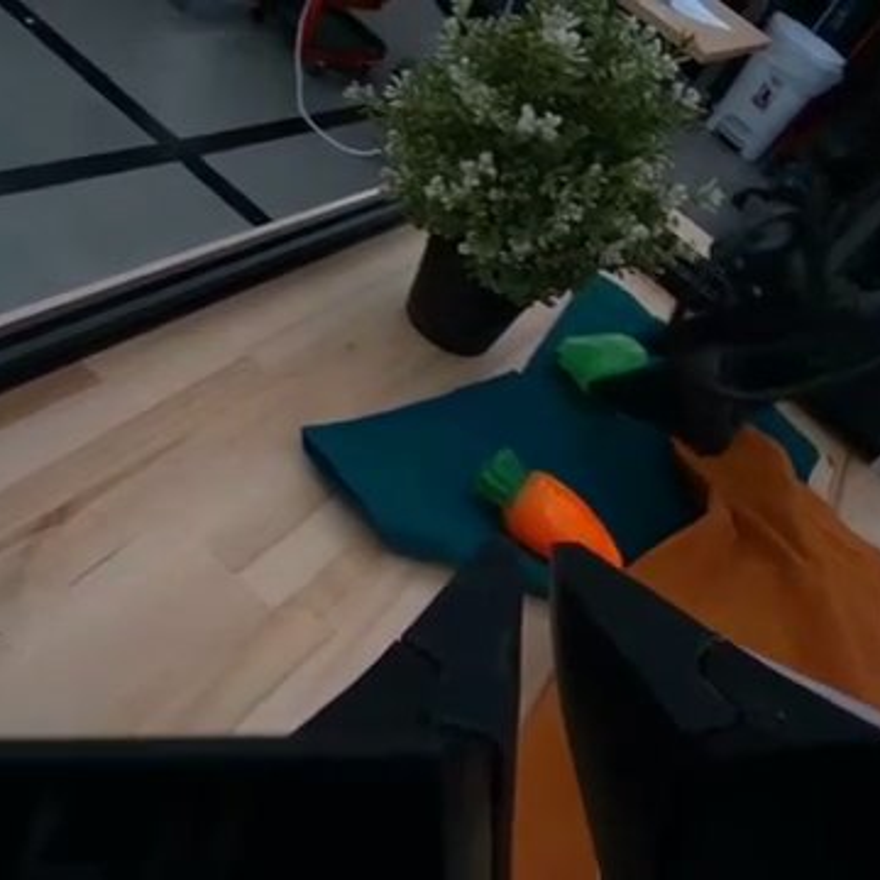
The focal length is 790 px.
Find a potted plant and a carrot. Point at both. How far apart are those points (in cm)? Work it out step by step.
Potted plant: pixel (534, 118), depth ≈ 37.3 cm
Carrot: pixel (548, 517), depth ≈ 40.8 cm
Offset across the image ≈ 19.1 cm
Depth offset = 40.8 - 37.3 = 3.5 cm
Distance = √(offset across the image² + depth offset²) = √(19.1² + 3.5²) = 19.4 cm
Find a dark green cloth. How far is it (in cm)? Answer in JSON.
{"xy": [402, 455], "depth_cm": 42.7}
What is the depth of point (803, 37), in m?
3.745
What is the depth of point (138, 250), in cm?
181.0
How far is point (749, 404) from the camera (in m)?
0.434
